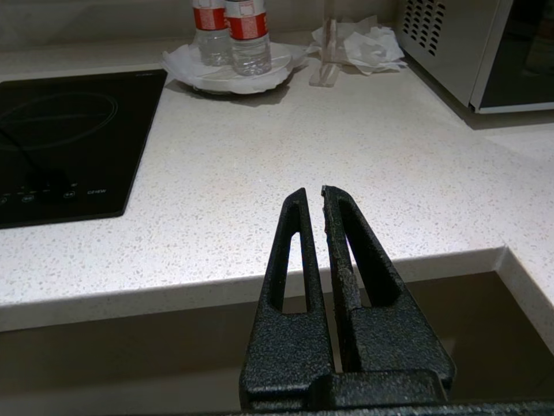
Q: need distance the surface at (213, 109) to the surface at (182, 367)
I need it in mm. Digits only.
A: 385
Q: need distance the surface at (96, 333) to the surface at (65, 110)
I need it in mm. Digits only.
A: 380
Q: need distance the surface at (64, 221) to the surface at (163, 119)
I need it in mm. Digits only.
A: 234
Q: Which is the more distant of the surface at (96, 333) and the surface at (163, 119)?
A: surface at (163, 119)
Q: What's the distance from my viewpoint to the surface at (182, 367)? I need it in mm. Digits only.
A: 491
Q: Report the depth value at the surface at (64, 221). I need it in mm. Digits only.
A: 417
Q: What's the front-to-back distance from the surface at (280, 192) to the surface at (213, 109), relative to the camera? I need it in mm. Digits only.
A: 171
